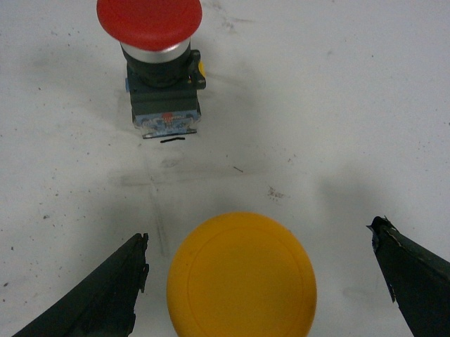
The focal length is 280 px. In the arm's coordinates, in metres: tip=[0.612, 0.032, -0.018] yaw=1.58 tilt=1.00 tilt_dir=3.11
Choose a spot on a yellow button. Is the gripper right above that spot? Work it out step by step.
Yellow button: at (241, 280)
Where the gripper would land: (247, 234)
Offset right in the picture ≈ -0.006 m
Offset up in the picture ≈ -0.019 m
Picture right, in the arm's axes = (cos(yaw), sin(yaw)) = (cos(1.58), sin(1.58)) = (-0.009, 1.000)
Picture up, in the arm's axes = (-sin(yaw), cos(yaw)) = (-1.000, -0.009)
Move = offset right × picture right + offset up × picture up = -0.006 × (-0.009, 1.000) + (-0.019) × (-1.000, -0.009) = (0.019, -0.006) m
Goal = tip + move = (0.612, 0.032) + (0.019, -0.006) = (0.631, 0.026) m
Length of the move = √(0.019² + (-0.006)²) = 0.01992 m
Lined up (within 0.02 m)? 0.01992 < 0.02, so yes
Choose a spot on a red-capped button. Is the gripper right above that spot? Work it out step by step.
Red-capped button: at (148, 24)
Where the gripper would land: (247, 234)
Offset right in the picture ≈ -0.039 m
Offset up in the picture ≈ 0.066 m
Picture right, in the arm's axes = (cos(yaw), sin(yaw)) = (cos(1.58), sin(1.58)) = (-0.009, 1.000)
Picture up, in the arm's axes = (-sin(yaw), cos(yaw)) = (-1.000, -0.009)
Move = offset right × picture right + offset up × picture up = -0.039 × (-0.009, 1.000) + 0.066 × (-1.000, -0.009) = (-0.066, -0.040) m
Goal = tip + move = (0.612, 0.032) + (-0.066, -0.040) = (0.546, -0.008) m
Length of the move = √((-0.066)² + (-0.040)²) = 0.077 m
Lined up (within 0.02 m)? 0.077 ≥ 0.02, so no
